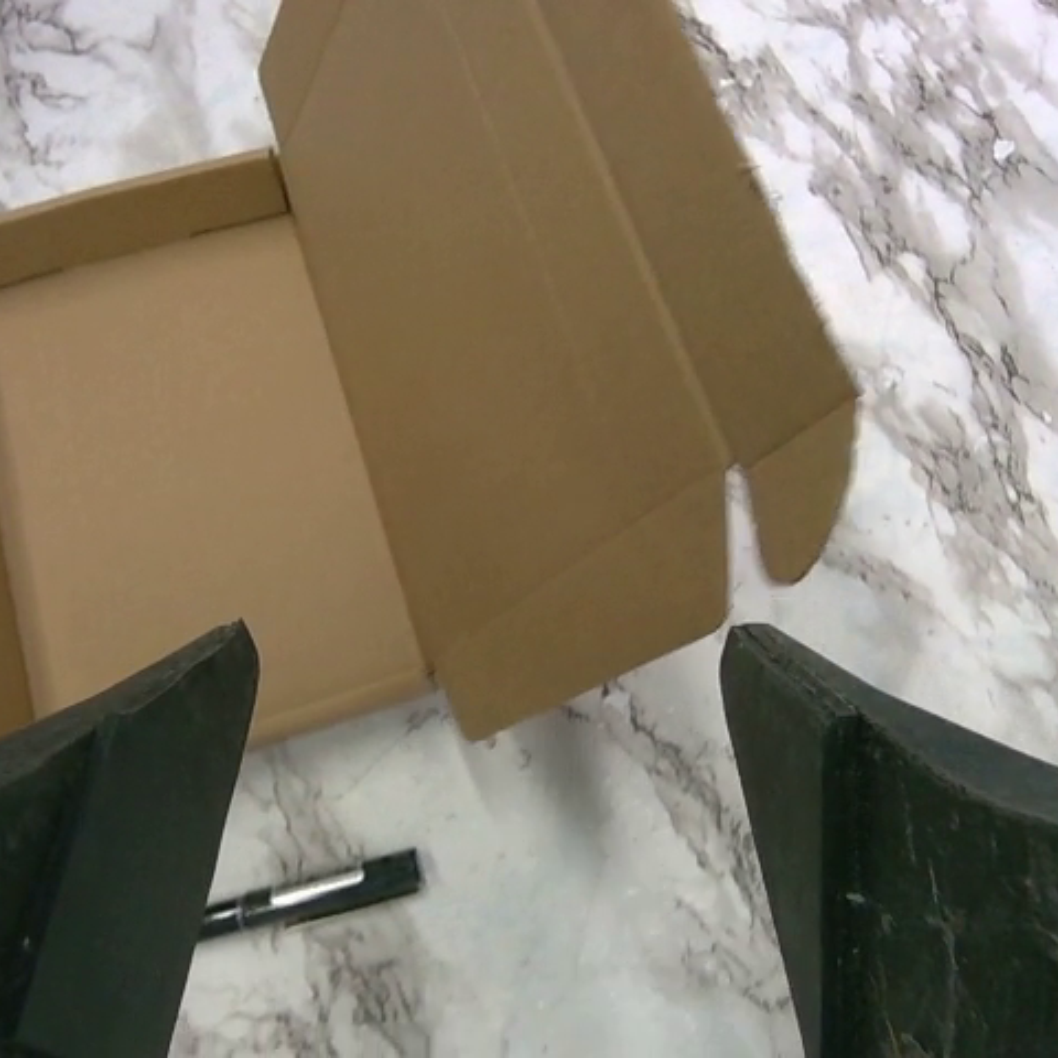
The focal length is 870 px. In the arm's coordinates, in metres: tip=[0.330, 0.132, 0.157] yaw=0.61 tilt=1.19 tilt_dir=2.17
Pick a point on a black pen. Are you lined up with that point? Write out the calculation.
Black pen: at (393, 876)
Going straight down, the gripper lands at: (488, 705)
Offset right in the picture ~ -0.029 m
Offset up in the picture ~ -0.047 m
Picture right, in the arm's axes = (cos(yaw), sin(yaw)) = (cos(0.61), sin(0.61)) = (0.820, 0.573)
Picture up, in the arm's axes = (-sin(yaw), cos(yaw)) = (-0.573, 0.820)
Move = offset right * picture right + offset up * picture up = -0.029 * (0.820, 0.573) + (-0.047) * (-0.573, 0.820) = (0.003, -0.055) m
Goal = tip + move = (0.330, 0.132) + (0.003, -0.055) = (0.333, 0.077) m
Distance to move = sqrt(0.003**2 + (-0.055)**2) = 0.055 m
Lined up (within 0.02 m)? 0.055 >= 0.02, so no
